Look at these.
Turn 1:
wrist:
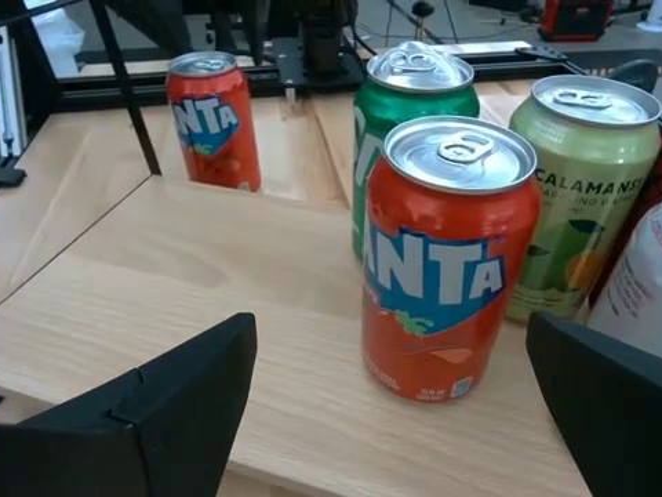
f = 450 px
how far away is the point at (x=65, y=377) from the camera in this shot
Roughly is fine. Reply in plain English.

The depth of the point at (x=65, y=377) is 0.24 meters.

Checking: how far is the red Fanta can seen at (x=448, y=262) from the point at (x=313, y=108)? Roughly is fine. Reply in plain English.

Measured in 3D, the distance from the red Fanta can seen at (x=448, y=262) to the point at (x=313, y=108) is 0.48 meters.

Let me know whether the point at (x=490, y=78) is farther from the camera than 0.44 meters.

yes

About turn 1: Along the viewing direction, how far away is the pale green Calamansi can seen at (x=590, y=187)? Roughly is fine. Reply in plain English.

Along the camera's viewing axis, the pale green Calamansi can seen at (x=590, y=187) is 0.18 meters out.

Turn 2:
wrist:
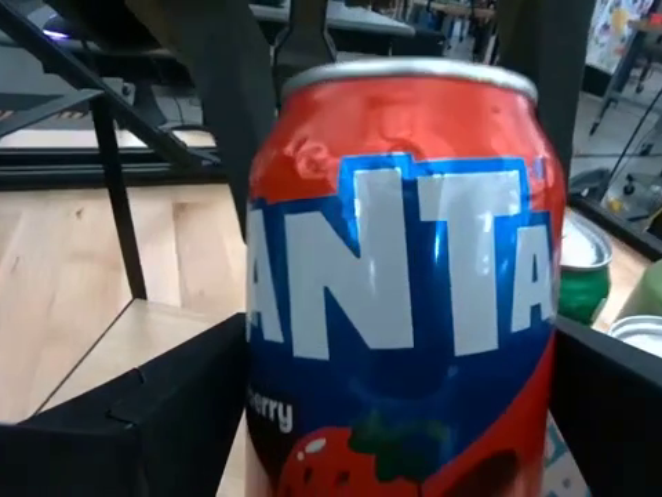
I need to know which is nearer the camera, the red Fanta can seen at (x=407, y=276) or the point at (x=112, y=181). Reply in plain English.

From the camera's viewpoint, the closer of the red Fanta can seen at (x=407, y=276) and the point at (x=112, y=181) is the red Fanta can seen at (x=407, y=276).

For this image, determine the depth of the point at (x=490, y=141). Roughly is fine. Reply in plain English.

The point at (x=490, y=141) is at a depth of 0.07 meters.

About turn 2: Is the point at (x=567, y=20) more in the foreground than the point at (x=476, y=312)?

no

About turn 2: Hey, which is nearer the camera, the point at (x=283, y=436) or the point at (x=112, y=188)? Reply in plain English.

Of the two, the point at (x=283, y=436) and the point at (x=112, y=188), the one nearest the camera is the point at (x=283, y=436).

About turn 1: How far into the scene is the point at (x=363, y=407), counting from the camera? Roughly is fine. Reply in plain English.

The point at (x=363, y=407) appears at a camera distance of 0.22 meters.

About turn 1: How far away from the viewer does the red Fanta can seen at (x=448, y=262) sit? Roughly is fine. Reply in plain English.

The depth of the red Fanta can seen at (x=448, y=262) is 0.16 meters.

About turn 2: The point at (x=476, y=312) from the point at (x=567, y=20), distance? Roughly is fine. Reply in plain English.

The distance from the point at (x=476, y=312) to the point at (x=567, y=20) is 0.08 meters.

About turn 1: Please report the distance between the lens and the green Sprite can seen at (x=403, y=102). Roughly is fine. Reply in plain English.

From the lens, the green Sprite can seen at (x=403, y=102) is about 0.21 meters away.

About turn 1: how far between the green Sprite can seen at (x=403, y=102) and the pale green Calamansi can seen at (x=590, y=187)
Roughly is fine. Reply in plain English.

The distance separating the green Sprite can seen at (x=403, y=102) and the pale green Calamansi can seen at (x=590, y=187) is roughly 0.09 meters.

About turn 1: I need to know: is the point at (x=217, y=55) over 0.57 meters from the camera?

no

